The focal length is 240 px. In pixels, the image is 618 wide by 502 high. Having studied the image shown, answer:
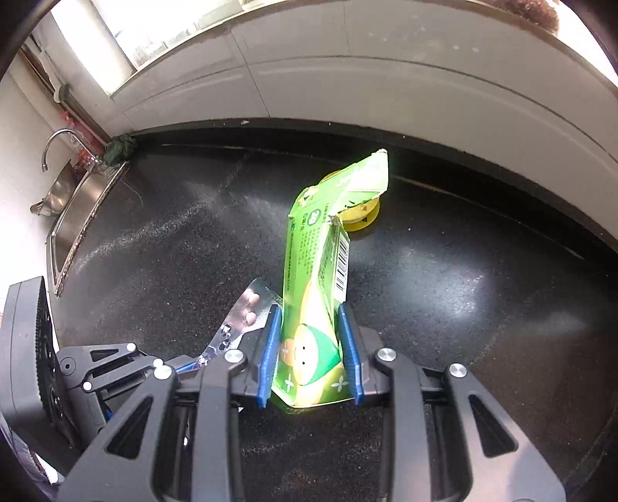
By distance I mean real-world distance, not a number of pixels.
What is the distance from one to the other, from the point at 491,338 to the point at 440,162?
152mm

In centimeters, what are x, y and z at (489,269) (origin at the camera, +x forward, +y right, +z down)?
(15.7, 15.0, 1.4)

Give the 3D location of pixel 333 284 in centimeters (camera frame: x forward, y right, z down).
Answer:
(11.5, 1.1, 1.5)

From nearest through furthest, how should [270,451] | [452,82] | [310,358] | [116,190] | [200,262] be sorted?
1. [310,358]
2. [452,82]
3. [270,451]
4. [200,262]
5. [116,190]

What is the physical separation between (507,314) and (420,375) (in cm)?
13.9

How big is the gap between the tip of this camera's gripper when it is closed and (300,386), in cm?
4.5

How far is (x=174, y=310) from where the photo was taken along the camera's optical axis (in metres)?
0.211

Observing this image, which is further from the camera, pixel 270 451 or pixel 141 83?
pixel 141 83

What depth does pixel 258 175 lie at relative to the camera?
262 millimetres

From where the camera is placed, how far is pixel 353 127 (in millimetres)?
202

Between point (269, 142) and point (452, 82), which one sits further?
point (269, 142)

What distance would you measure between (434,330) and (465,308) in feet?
0.103

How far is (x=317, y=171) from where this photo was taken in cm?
24.2

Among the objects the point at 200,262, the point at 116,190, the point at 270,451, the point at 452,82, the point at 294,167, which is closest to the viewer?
the point at 452,82

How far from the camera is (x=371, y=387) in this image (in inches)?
2.54

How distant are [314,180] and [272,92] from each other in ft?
0.358

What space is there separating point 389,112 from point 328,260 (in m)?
0.149

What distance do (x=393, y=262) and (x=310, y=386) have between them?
0.124 meters

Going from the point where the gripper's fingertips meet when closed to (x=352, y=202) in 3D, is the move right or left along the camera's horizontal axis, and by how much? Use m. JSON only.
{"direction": "right", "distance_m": 0.019}

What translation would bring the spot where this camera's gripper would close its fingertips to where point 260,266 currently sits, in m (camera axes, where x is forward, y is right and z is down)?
(0.080, -0.046, -0.024)

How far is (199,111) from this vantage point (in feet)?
0.903

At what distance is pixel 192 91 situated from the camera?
0.238 metres

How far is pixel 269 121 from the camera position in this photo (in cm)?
24.2

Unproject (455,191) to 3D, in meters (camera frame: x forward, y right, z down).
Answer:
(0.188, 0.136, -0.058)

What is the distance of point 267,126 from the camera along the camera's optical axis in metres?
0.240

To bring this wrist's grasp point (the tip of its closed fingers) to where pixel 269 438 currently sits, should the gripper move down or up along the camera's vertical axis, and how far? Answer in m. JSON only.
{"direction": "down", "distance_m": 0.110}

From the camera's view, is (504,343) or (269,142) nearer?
(504,343)
